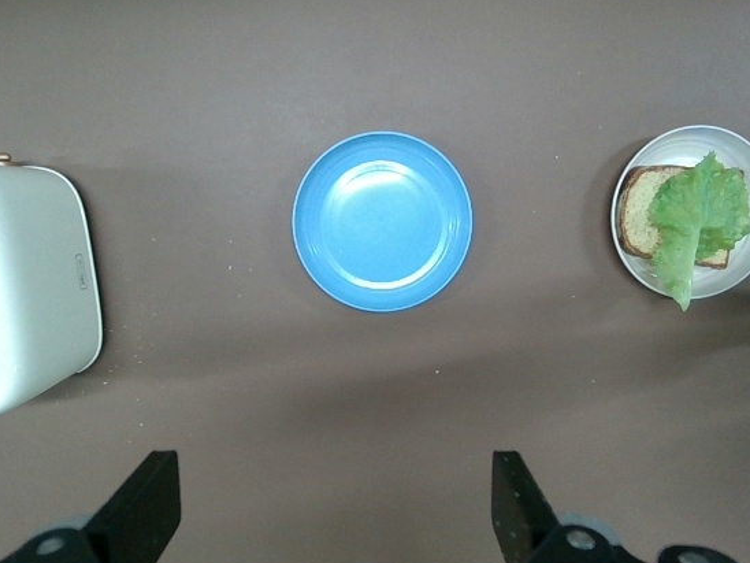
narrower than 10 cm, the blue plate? no
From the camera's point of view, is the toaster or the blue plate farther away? Of the blue plate and the toaster, the one farther from the camera is the blue plate.
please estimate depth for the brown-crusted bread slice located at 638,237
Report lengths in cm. The depth at the brown-crusted bread slice located at 638,237 is 60.3 cm.
